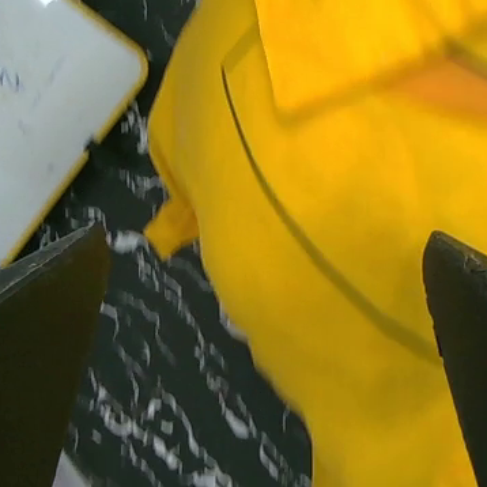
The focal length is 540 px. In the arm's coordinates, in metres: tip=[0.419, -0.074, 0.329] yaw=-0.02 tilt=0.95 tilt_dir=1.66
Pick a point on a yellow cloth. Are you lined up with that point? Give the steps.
Yellow cloth: pixel (323, 136)
Where the gripper would land if it went straight down: (284, 236)
Gap right in the picture: about 0.014 m
Gap up in the picture: about 0.035 m
Picture right, in the arm's axes = (cos(yaw), sin(yaw)) = (cos(-0.02), sin(-0.02)) = (1.000, -0.020)
Picture up, in the arm's axes = (-sin(yaw), cos(yaw)) = (0.020, 1.000)
Move = gap right * picture right + gap up * picture up = 0.014 * (1.000, -0.020) + 0.035 * (0.020, 1.000) = (0.015, 0.035) m
Target = tip + move = (0.419, -0.074) + (0.015, 0.035) = (0.434, -0.039) m
Distance to move = sqrt(0.015^2 + 0.035^2) = 0.038 m
Lined up (within 0.02 m)? 0.038 >= 0.02, so no
